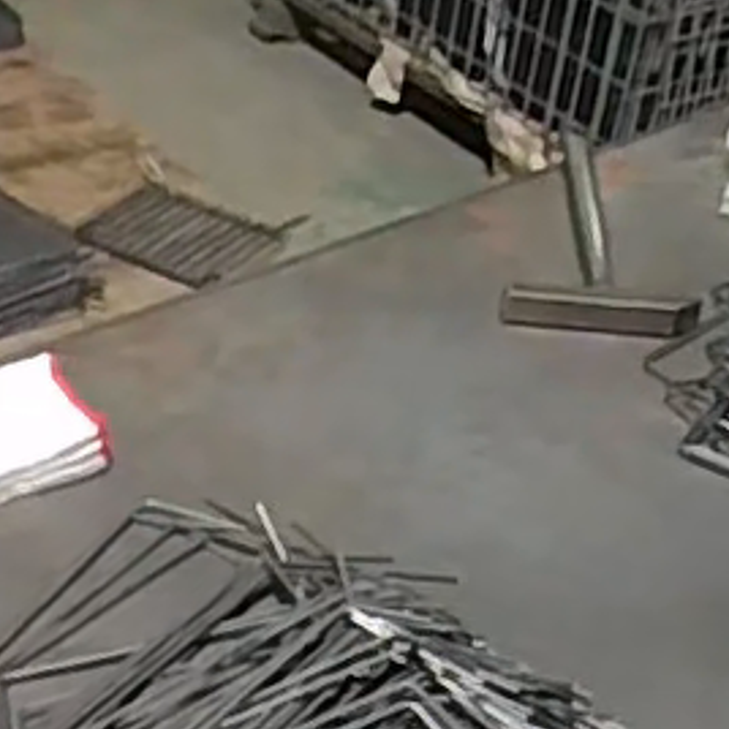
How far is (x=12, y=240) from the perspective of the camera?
191.5 centimetres

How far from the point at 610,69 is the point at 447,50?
0.356m

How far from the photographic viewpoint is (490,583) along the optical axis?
76.6 centimetres

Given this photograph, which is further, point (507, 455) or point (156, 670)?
point (507, 455)

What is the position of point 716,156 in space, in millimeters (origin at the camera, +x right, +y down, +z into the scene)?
(264, -154, 1204)

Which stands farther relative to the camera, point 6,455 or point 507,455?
point 507,455

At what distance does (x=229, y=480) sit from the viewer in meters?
0.842

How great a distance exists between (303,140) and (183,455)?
71.95 inches

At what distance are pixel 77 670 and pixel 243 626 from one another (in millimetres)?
78

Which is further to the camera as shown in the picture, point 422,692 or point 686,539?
point 686,539

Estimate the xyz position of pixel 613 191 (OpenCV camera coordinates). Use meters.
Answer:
(0.187, -0.128, 1.202)

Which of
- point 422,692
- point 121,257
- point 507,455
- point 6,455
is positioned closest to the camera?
point 422,692

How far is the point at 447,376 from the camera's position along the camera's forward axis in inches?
37.45

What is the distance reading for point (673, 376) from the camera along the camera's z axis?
3.146 ft

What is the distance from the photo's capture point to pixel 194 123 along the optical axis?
2.661m

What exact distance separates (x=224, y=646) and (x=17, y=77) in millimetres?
1913

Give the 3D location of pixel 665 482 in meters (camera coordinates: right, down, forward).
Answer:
(0.167, 0.066, 0.878)

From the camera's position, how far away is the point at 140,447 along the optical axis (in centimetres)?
85.0

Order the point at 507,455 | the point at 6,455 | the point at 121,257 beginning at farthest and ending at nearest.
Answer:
the point at 121,257, the point at 507,455, the point at 6,455

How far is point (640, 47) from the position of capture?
2366 millimetres

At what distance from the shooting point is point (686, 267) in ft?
3.688

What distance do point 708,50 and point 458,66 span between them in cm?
44.4

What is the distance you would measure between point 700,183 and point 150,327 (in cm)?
45.5
